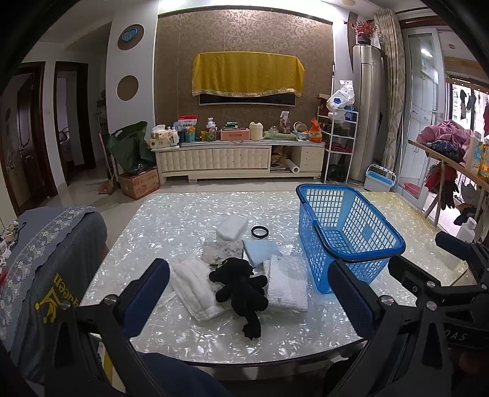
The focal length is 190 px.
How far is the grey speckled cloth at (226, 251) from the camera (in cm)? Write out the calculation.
True size ~ 9.4 cm
Endpoints: (201, 253), (242, 251)
Size in the image = sqrt((242 - 201)**2 + (253 - 251)**2) = 41 px
Depth = focal length * true size / size in the image = 190 * 9.4 / 41 = 43.6 cm
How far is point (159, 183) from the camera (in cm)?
174.3
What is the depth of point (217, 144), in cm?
164.2
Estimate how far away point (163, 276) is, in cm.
9.7
